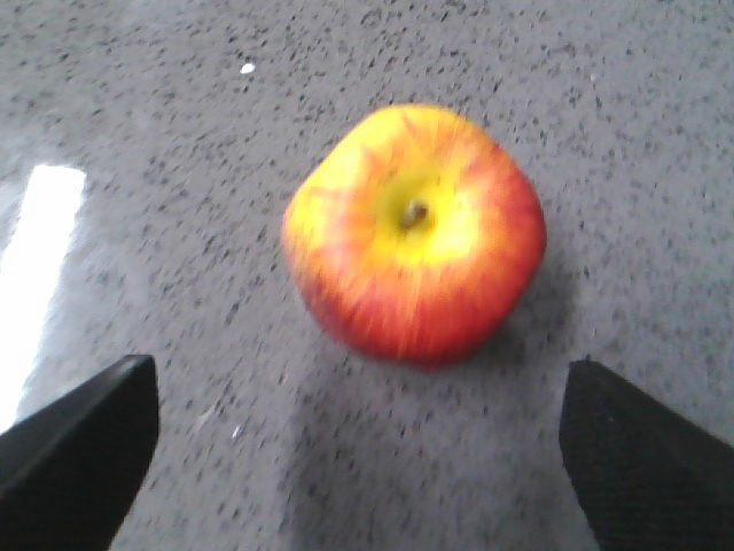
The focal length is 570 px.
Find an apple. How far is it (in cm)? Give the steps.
Location: (414, 232)
Edges: (327, 332), (502, 147)
Apparent size = √((502 - 327)² + (332 - 147)²) = 255 px
Actual size ≈ 6.9 cm
Distance = focal length × actual size / apparent size = 570 × 6.9 / 255 = 15.4 cm
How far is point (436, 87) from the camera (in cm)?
22.8
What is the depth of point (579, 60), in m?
0.238
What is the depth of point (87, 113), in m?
0.212
